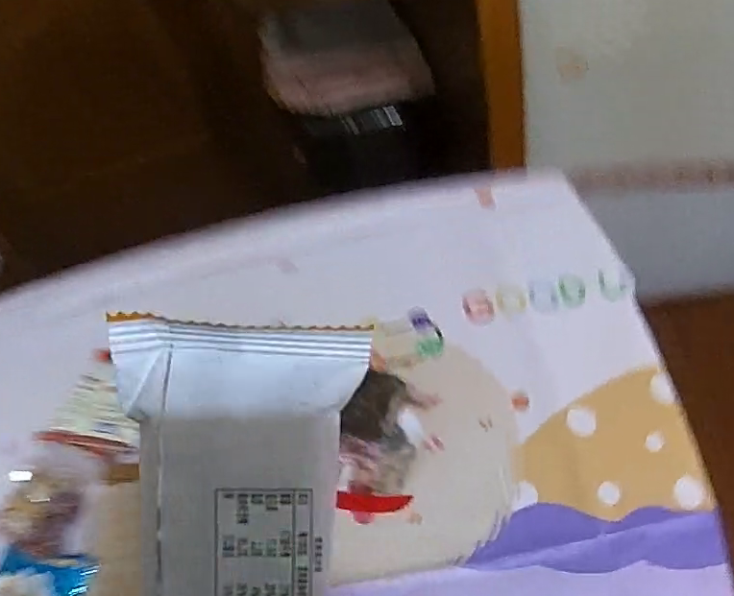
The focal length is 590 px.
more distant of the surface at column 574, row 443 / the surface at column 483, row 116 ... The surface at column 483, row 116
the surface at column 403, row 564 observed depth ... 26.3cm
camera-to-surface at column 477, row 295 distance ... 37.0cm
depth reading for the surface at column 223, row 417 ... 10.1cm
